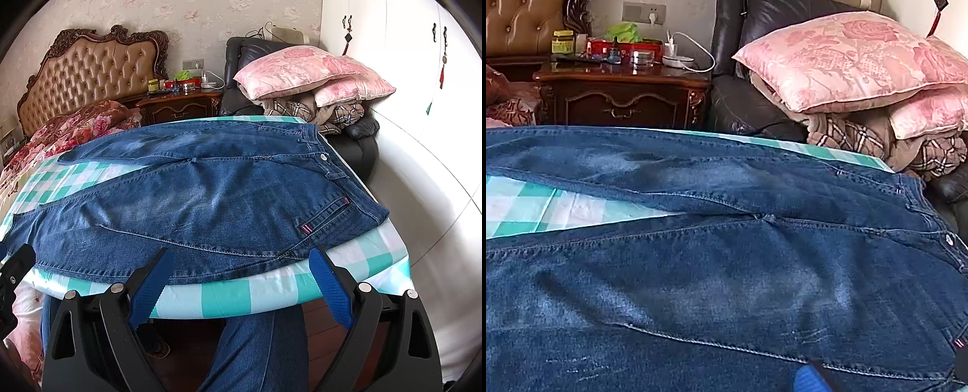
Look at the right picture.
Give me the range from the camera to the spot at (540, 196). 34 cm
Can you tell me whether the spot at (813, 298) or the spot at (544, 45) is closer to the camera? the spot at (813, 298)
What depth does the camera see the dark nightstand at pixel (621, 94) at? 120 cm
What's the depth to the spot at (908, 148)? 96 cm
From this vantage point, how far off is the spot at (731, 16)? 133 cm
Depth reading at the spot at (731, 378)? 20 cm
what is distance of the spot at (775, 369) to the camera 22 cm
